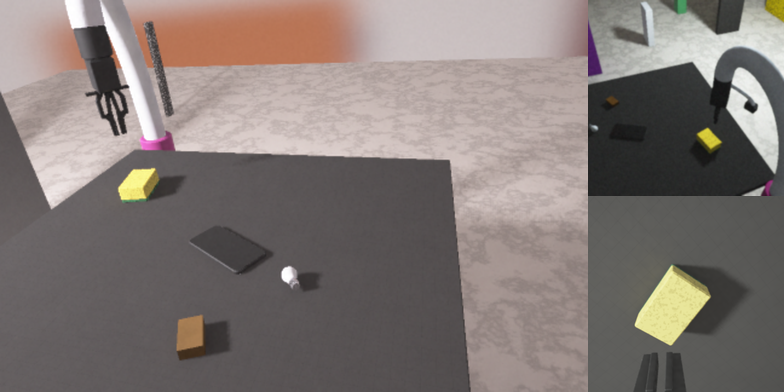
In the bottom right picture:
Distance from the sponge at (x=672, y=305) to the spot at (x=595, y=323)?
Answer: 0.129 m
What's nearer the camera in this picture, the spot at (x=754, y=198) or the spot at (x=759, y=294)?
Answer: the spot at (x=754, y=198)
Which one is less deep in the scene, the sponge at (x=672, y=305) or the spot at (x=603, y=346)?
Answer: the sponge at (x=672, y=305)
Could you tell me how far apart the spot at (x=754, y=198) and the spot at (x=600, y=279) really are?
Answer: 0.217 m
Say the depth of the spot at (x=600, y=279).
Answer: 0.259 m
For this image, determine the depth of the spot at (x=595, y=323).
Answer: 0.285 m
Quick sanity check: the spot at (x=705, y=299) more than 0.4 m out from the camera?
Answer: no
